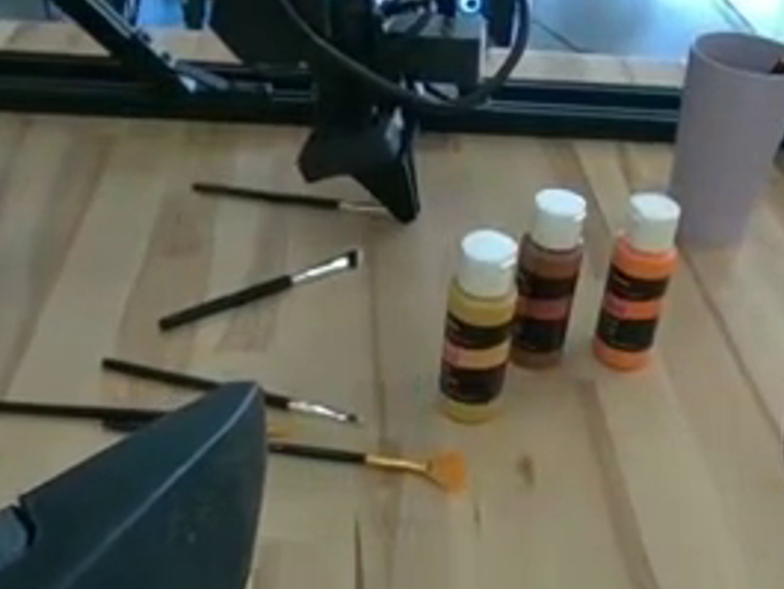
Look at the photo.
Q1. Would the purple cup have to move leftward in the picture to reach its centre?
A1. Yes

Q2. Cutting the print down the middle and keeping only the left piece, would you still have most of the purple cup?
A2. No

